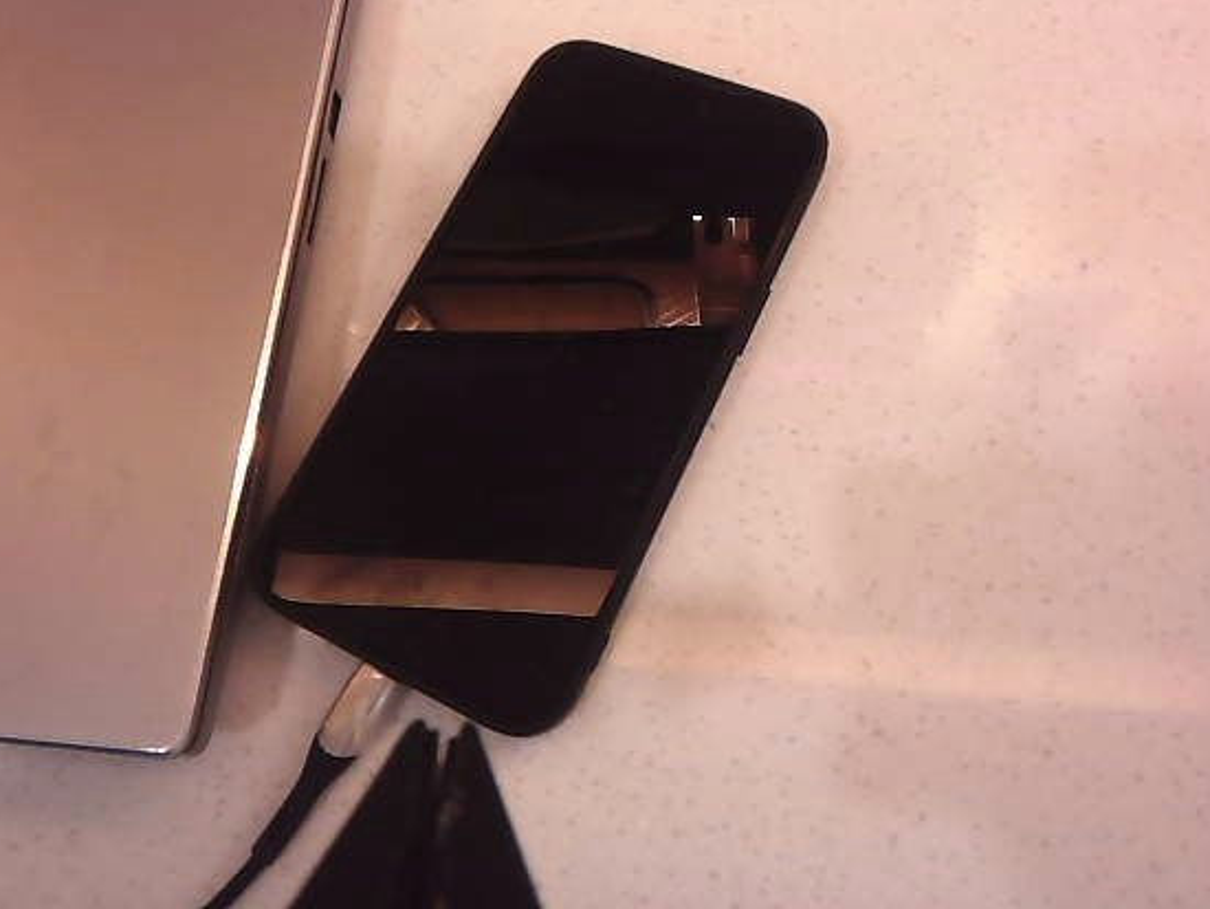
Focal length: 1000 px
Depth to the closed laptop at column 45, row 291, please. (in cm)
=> About 24.6cm.
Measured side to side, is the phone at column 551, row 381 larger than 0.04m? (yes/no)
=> yes
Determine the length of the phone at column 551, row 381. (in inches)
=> I'd guess 6.6in.
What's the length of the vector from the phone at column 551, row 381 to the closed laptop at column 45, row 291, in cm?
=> Best guess: 12.6cm.
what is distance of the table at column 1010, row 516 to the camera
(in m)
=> It's about 0.216m away.
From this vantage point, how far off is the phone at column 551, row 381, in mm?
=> It's roughly 233mm from the lens.
